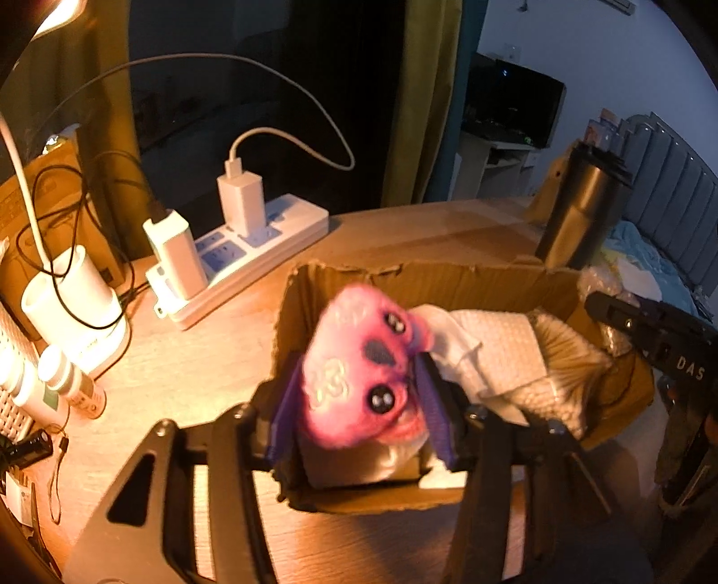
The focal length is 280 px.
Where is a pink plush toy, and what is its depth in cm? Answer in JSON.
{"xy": [360, 394], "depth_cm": 8.9}
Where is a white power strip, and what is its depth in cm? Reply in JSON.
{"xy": [233, 262], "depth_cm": 21.9}
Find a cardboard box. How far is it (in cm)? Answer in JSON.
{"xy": [519, 286], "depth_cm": 18.2}
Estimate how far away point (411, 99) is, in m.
0.604
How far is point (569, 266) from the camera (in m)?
0.253
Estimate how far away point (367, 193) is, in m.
0.892
